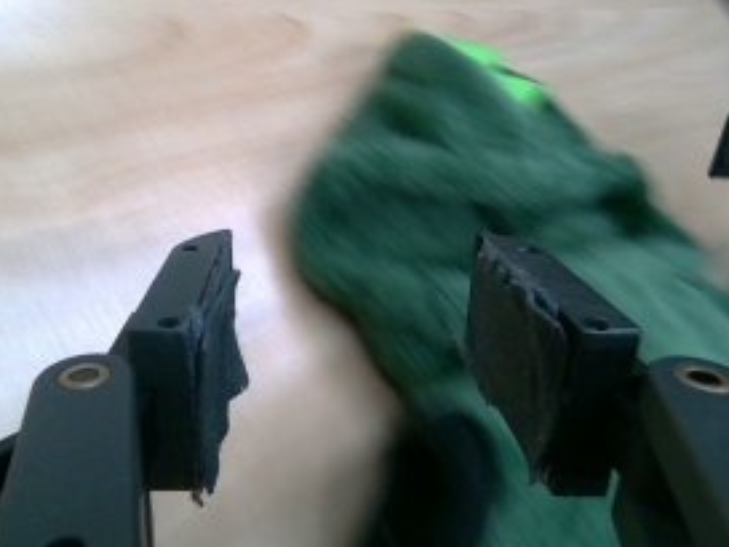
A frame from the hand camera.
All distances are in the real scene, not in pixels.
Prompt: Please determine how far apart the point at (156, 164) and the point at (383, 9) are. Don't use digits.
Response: Five inches.

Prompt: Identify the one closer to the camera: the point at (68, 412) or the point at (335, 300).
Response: The point at (68, 412).

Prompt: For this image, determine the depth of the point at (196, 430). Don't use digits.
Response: Three inches.

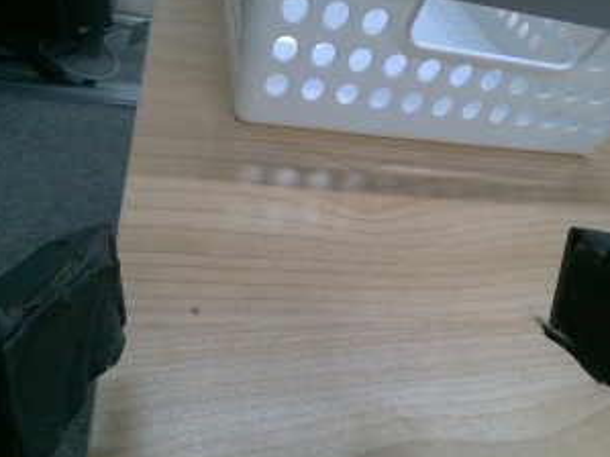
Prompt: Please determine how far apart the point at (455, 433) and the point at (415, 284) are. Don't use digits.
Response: Two inches.

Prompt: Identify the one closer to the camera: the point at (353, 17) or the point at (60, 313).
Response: The point at (60, 313).

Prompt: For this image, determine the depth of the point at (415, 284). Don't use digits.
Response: Six inches.

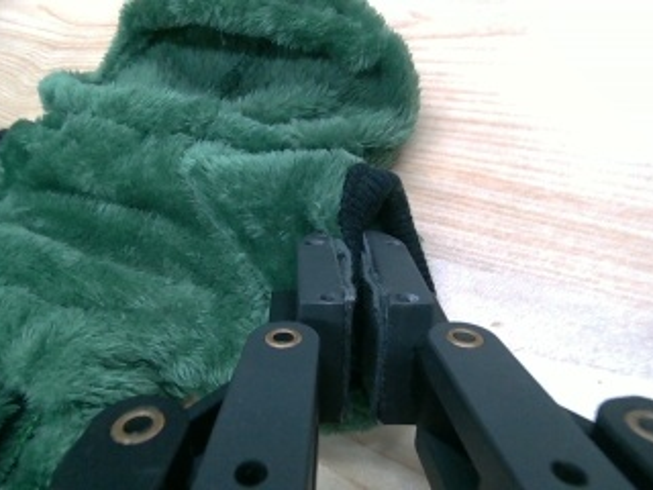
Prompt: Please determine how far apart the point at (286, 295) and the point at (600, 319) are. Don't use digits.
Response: Three inches.

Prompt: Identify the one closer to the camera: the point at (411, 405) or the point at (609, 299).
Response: The point at (411, 405).

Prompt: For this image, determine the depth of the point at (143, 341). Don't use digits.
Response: Three inches.

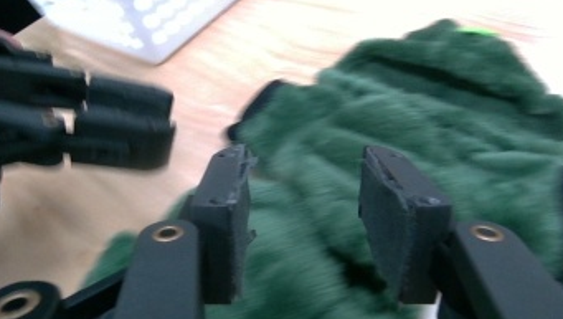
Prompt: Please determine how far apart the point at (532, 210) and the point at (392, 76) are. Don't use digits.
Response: Four inches.

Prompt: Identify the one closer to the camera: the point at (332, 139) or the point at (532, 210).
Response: The point at (532, 210).

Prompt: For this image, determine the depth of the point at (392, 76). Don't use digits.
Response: Nine inches.

